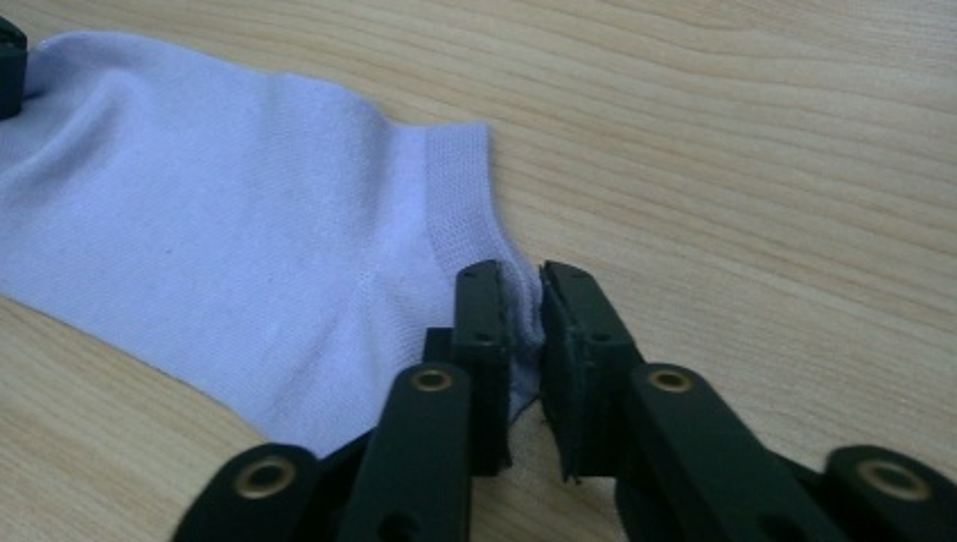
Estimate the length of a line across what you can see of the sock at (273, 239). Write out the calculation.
Physical span ~ 8.5 cm
Endpoints: (227, 405), (317, 81)
Apparent span = sqrt((317 - 227)**2 + (405 - 81)**2) = 336 px
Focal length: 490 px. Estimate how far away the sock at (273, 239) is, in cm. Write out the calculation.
Depth = focal length * physical span / apparent span = 490 * 8.5 / 336 = 12.4 cm
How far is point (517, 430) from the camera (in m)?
0.101
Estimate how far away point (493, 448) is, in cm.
7.4
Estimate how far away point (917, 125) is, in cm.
12.5
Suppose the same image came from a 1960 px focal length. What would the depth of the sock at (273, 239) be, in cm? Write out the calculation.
Depth = focal length * physical span / apparent span = 1960 * 8.5 / 336 = 49.6 cm
